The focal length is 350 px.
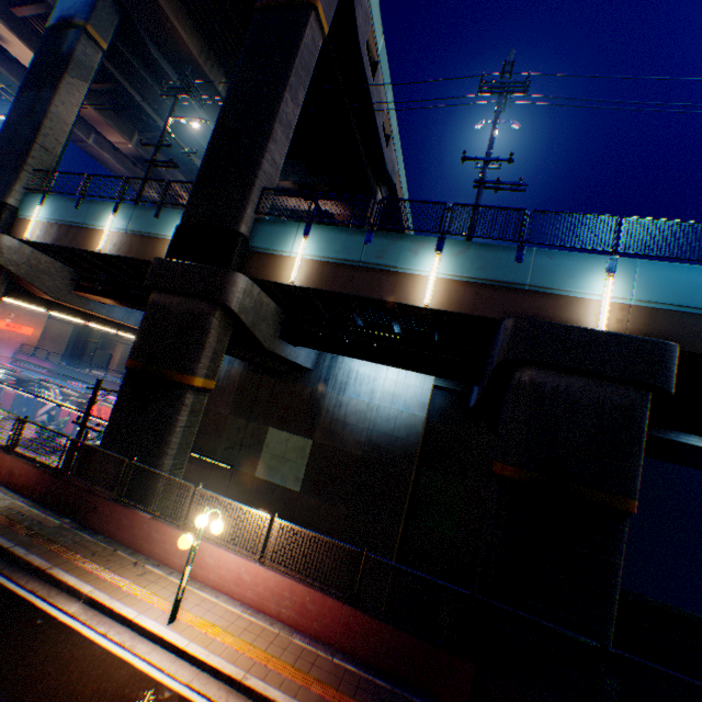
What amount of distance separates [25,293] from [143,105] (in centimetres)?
1903

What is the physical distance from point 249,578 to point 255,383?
47.7ft

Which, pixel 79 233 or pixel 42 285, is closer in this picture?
pixel 79 233

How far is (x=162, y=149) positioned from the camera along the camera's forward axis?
3416cm

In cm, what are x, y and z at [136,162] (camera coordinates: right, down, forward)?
(-2123, -1862, 3475)

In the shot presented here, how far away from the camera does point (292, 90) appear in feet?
48.8

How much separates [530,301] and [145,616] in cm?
1293

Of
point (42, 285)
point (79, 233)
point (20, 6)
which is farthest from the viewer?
point (20, 6)

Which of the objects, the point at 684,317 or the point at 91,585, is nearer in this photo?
the point at 91,585

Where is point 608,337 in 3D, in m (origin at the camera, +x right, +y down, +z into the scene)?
(6.95, -0.37, 9.48)

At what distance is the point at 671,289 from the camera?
10055mm

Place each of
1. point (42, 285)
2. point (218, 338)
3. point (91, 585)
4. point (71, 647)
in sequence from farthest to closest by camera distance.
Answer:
1. point (42, 285)
2. point (218, 338)
3. point (91, 585)
4. point (71, 647)

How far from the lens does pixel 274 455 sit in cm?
2125

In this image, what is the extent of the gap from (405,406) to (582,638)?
13.2m

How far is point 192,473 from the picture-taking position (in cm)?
2238

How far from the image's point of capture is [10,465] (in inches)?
464

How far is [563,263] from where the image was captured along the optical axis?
10.9 metres

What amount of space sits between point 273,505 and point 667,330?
19.7m

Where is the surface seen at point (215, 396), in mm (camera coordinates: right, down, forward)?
(-8931, 3001, 23141)

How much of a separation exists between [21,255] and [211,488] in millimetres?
16298

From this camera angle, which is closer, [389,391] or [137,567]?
[137,567]

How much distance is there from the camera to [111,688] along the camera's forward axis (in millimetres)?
6102

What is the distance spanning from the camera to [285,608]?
865 cm
